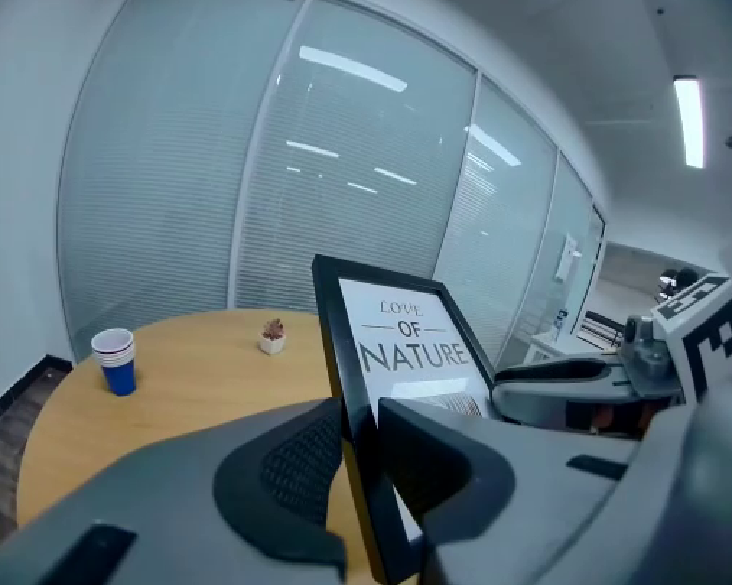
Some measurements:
- Distance of the point at 487,292 from the lens? (in centimetres)
- 149.5 cm
- Quick one: depth of the point at 354,299? (in centimetres)
- 14.6 cm
- The point at 493,272 — depth? (in centimetres)
- 145.5 cm
